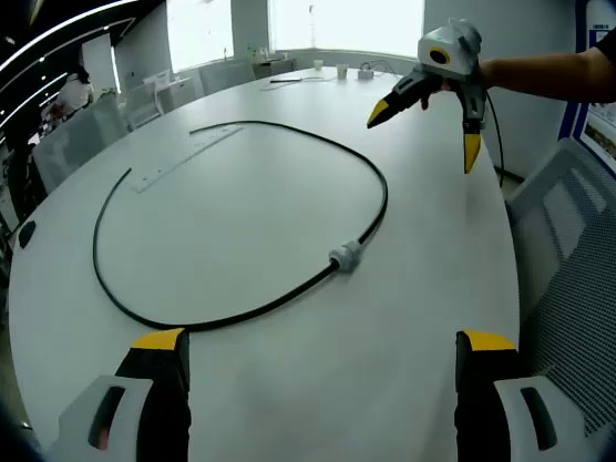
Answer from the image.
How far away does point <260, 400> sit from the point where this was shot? 13.8 centimeters.
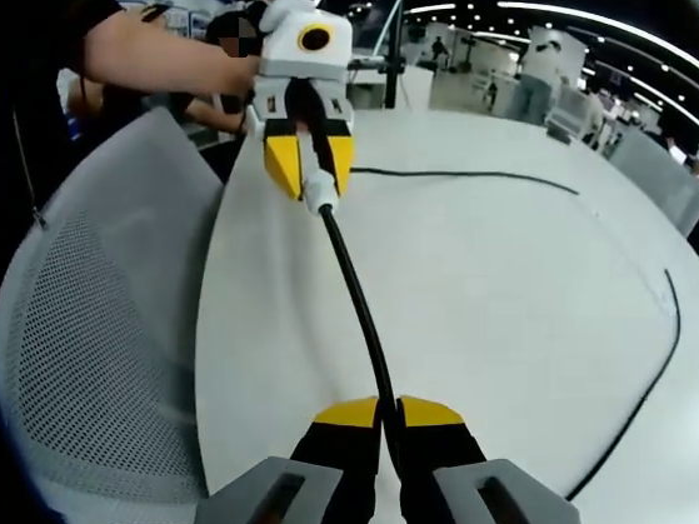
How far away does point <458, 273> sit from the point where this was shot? 23.1 centimeters.
